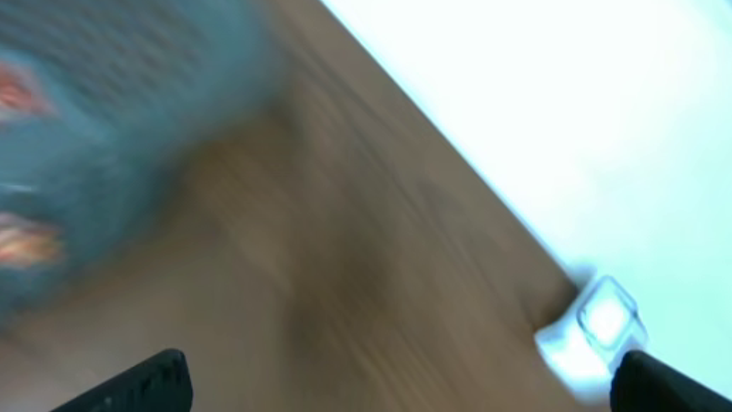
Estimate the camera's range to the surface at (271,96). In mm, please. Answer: About 621 millimeters
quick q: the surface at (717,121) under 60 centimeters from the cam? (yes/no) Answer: Yes
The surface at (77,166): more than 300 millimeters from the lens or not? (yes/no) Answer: Yes
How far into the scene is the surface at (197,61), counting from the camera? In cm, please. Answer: About 56.5 centimeters
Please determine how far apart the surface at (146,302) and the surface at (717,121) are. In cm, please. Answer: About 60.8 centimeters
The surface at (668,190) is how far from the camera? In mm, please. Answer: About 524 millimeters
